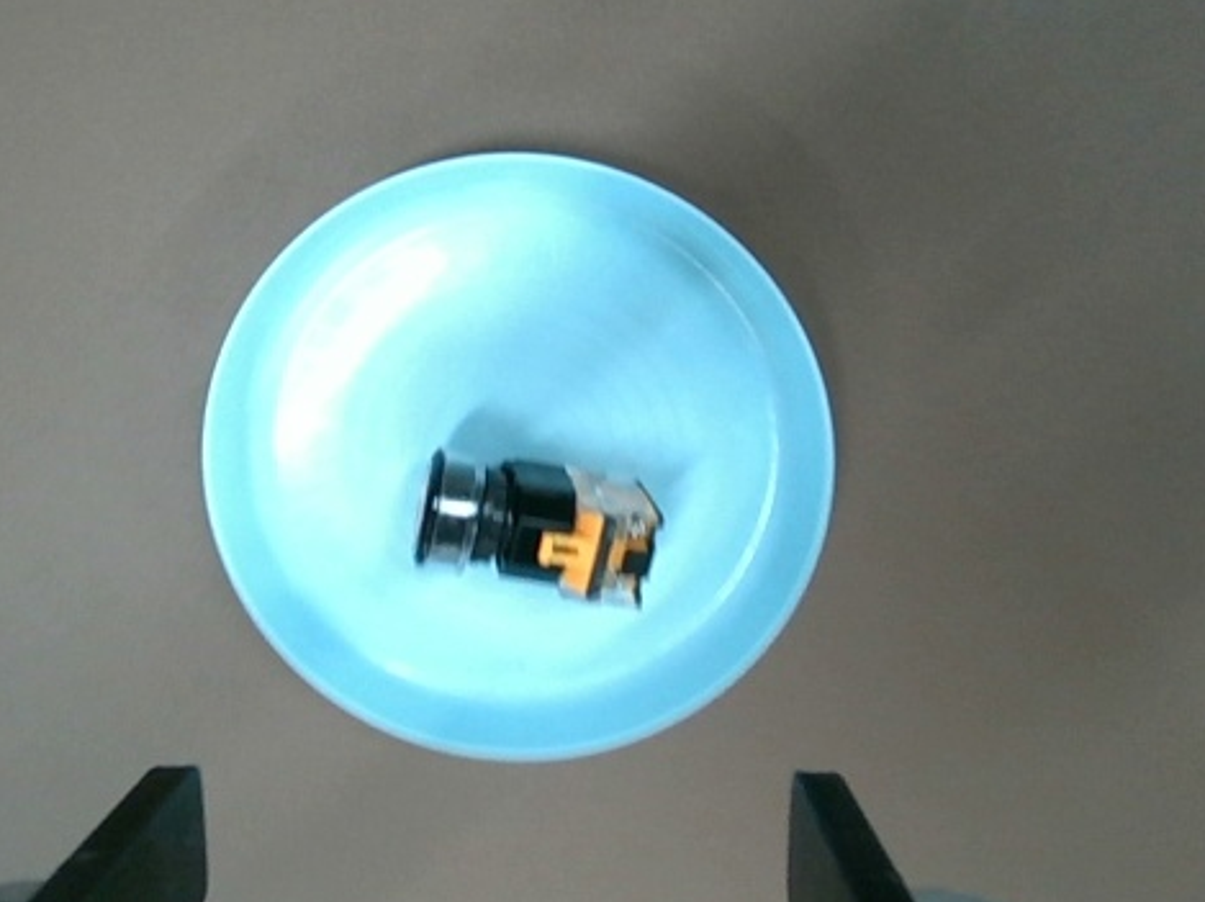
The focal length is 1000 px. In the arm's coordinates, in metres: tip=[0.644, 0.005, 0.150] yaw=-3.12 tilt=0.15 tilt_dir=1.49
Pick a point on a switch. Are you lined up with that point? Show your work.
Switch: pixel (538, 530)
Spot straight below the gripper: (527, 572)
Gap right in the picture ≈ 0.003 m
Gap up in the picture ≈ 0.013 m
Picture right, in the arm's axes = (cos(yaw), sin(yaw)) = (cos(-3.12), sin(-3.12)) = (-1.000, -0.022)
Picture up, in the arm's axes = (-sin(yaw), cos(yaw)) = (0.022, -1.000)
Move = gap right · picture right + gap up · picture up = 0.003 · (-1.000, -0.022) + 0.013 · (0.022, -1.000) = (-0.003, -0.013) m
Target = tip + move = (0.644, 0.005) + (-0.003, -0.013) = (0.641, -0.008) m
Distance to move = √((-0.003)² + (-0.013)²) = 0.013 m
Lined up (within 0.02 m)? 0.013 < 0.02, so yes
